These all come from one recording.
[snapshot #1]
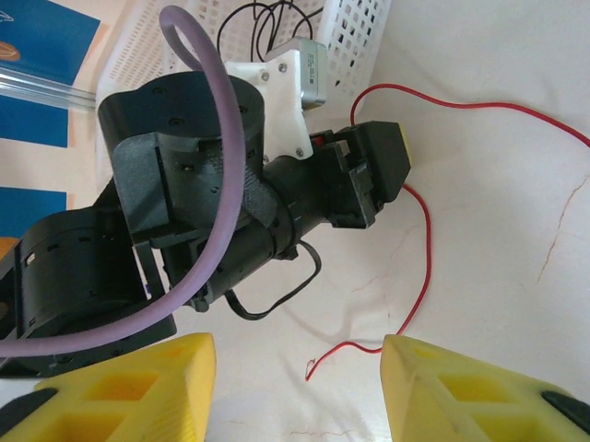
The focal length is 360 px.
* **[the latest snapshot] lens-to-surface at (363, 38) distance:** 0.301 metres
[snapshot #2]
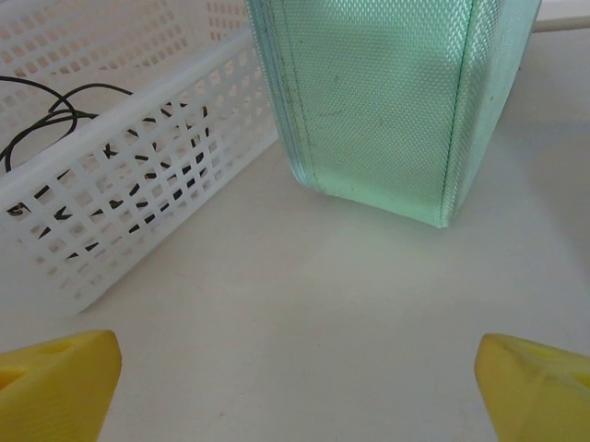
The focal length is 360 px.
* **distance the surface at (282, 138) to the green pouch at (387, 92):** 0.067 metres
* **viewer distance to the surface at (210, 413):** 0.162 metres
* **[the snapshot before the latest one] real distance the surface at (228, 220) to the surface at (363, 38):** 0.254 metres
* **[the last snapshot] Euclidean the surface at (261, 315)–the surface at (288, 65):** 0.122 metres
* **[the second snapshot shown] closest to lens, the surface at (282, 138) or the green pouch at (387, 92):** the green pouch at (387, 92)
